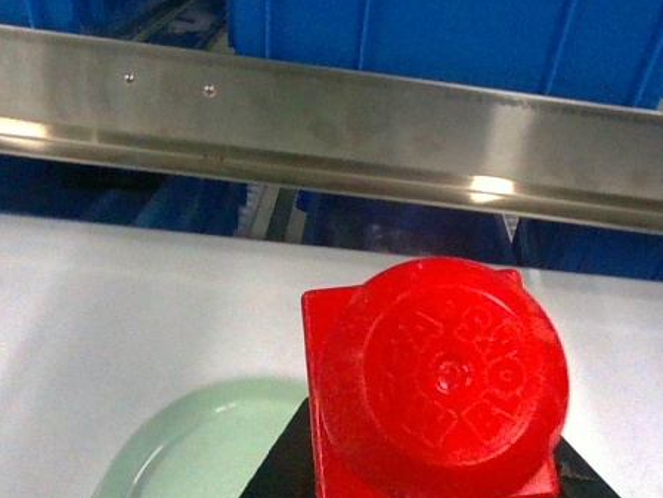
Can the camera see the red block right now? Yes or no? Yes.
